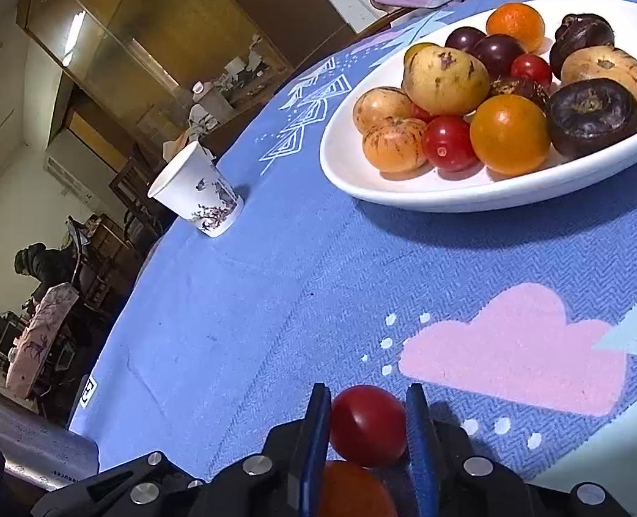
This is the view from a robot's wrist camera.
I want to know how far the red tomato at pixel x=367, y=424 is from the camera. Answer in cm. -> 11.7
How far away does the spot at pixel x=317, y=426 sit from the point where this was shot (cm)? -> 10.0
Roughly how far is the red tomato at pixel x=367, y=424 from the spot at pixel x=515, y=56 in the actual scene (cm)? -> 22.9
